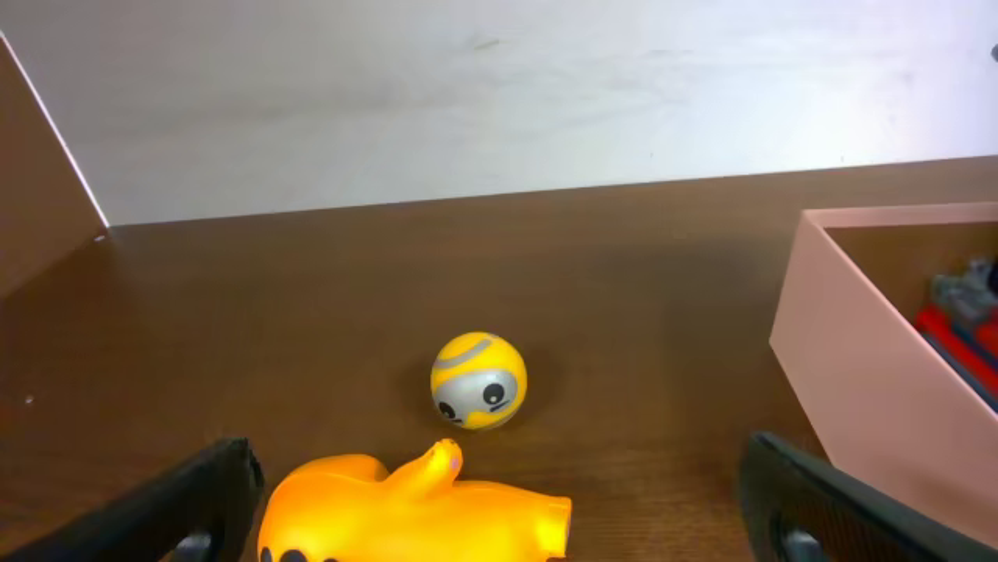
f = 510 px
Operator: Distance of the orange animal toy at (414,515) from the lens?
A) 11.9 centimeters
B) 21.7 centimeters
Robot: B) 21.7 centimeters
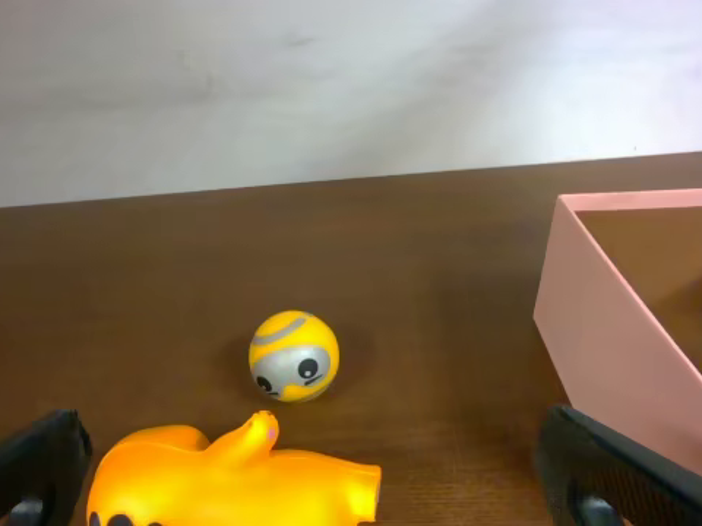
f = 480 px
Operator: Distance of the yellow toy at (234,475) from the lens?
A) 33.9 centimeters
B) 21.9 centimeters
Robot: B) 21.9 centimeters
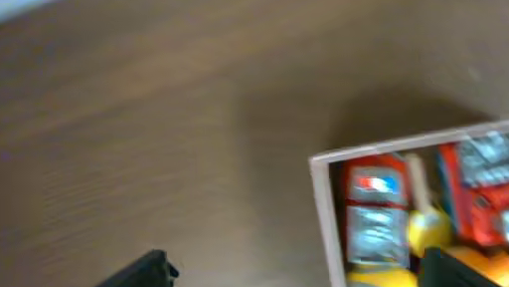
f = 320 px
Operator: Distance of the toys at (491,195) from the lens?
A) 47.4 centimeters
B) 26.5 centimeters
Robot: B) 26.5 centimeters
